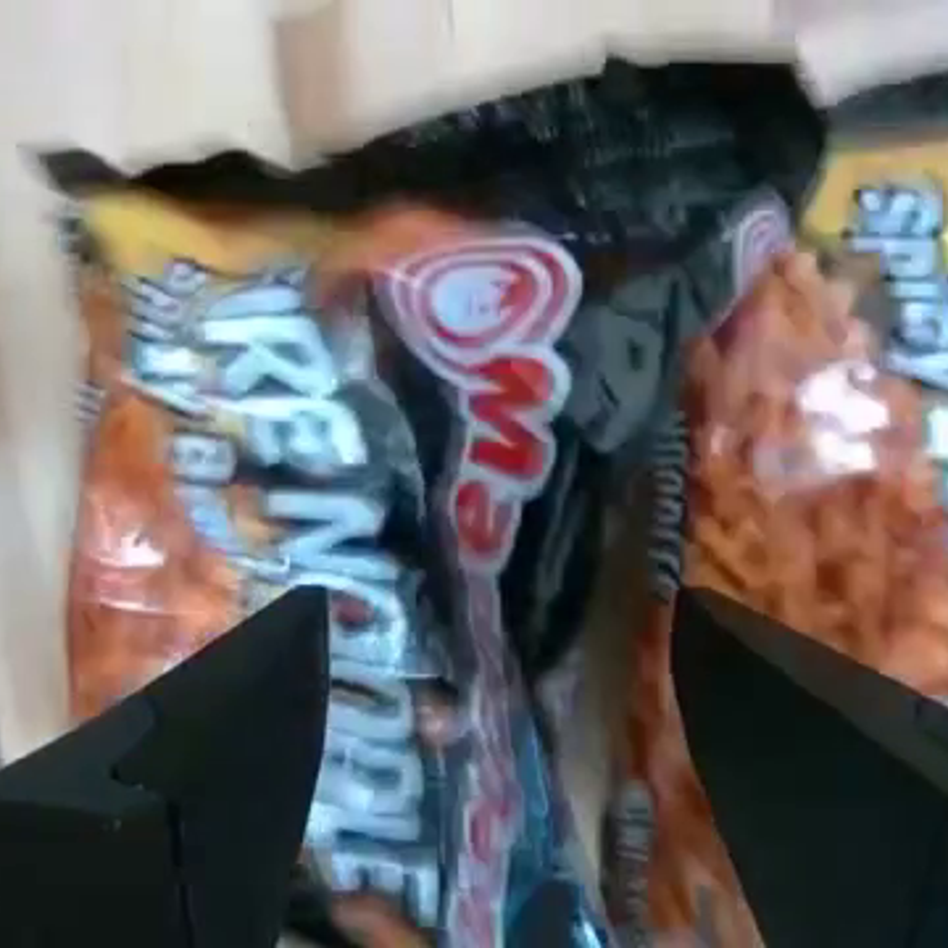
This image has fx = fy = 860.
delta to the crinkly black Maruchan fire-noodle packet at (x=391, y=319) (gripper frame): left: 0.015 meters / up: 0.034 meters / forward: 0.028 meters
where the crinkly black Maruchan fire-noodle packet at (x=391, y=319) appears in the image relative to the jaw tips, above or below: above
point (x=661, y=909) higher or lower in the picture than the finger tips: lower
